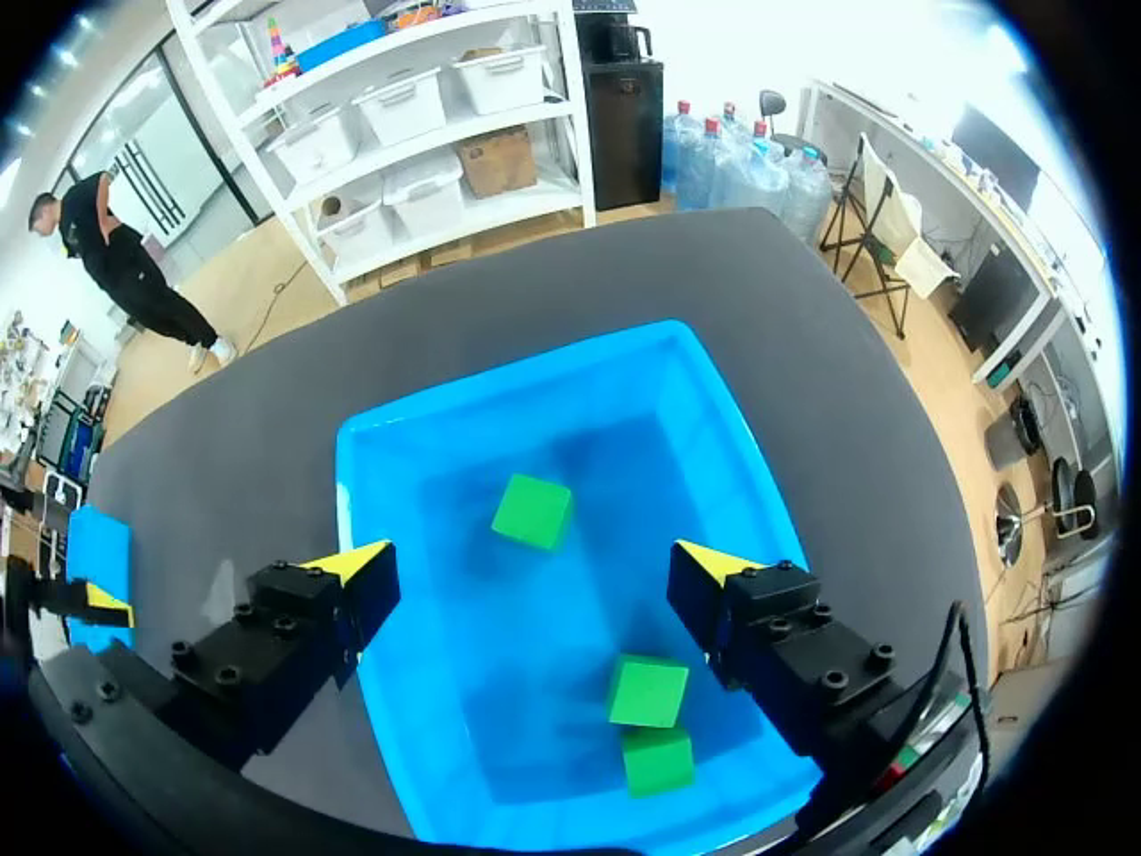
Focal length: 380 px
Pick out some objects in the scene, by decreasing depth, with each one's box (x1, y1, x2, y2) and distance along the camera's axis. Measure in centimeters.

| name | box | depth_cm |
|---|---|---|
| white shelf | [333, 164, 583, 284] | 132.7 |
| cardboard box | [458, 127, 537, 198] | 120.3 |
| white plastic bin | [317, 198, 392, 259] | 114.7 |
| large water bottle | [661, 100, 702, 193] | 112.1 |
| large water bottle | [677, 118, 722, 210] | 111.7 |
| white plastic bin | [383, 148, 464, 235] | 110.3 |
| large water bottle | [783, 146, 831, 243] | 93.4 |
| white shelf | [285, 102, 572, 210] | 93.3 |
| white plastic bin | [267, 105, 360, 182] | 83.0 |
| green cube | [492, 474, 572, 551] | 16.6 |
| blue plastic tray | [337, 321, 820, 852] | 15.6 |
| green cube | [608, 654, 688, 729] | 12.1 |

